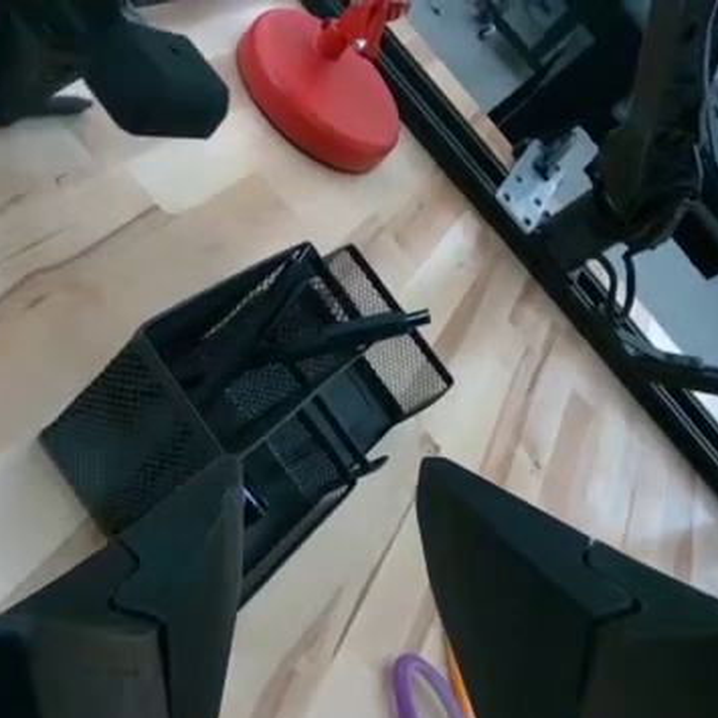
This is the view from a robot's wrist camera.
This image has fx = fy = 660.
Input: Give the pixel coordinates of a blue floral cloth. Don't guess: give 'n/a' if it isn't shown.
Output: n/a
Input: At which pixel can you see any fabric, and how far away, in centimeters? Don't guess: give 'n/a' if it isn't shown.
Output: n/a
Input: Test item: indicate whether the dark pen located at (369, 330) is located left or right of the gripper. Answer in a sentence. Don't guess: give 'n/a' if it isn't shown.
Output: From the hand's current position, the dark pen located at (369, 330) is to the right.
